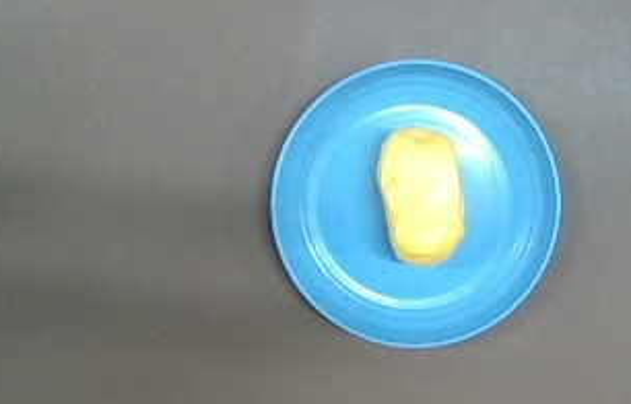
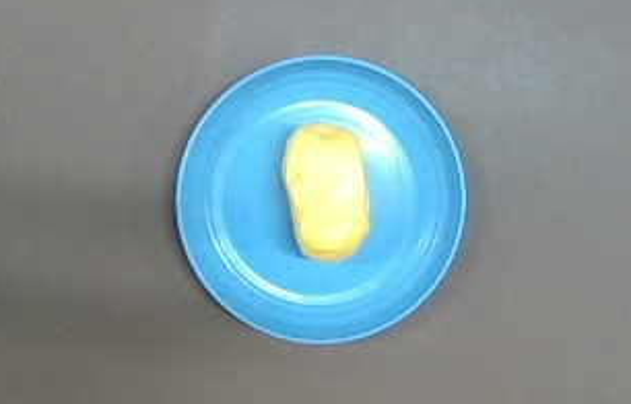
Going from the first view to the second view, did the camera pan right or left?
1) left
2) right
2
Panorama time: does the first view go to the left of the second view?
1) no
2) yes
2
